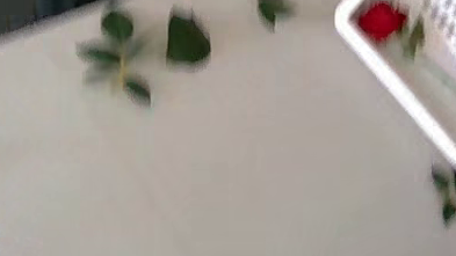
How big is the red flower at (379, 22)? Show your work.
Actual size ≈ 6.7 cm
Edges: (367, 35), (395, 7)
Size in the image = sqrt((395 - 367)^2 + (35 - 7)^2) = 40 px
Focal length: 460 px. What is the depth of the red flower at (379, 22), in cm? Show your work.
Depth = focal length * actual size / size in the image = 460 * 6.7 / 40 = 77.0 cm
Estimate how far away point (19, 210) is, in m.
0.48
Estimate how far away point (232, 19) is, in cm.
74.0
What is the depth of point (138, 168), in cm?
55.4
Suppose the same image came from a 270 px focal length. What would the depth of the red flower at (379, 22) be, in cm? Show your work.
Depth = focal length * actual size / size in the image = 270 * 6.7 / 40 = 45.2 cm
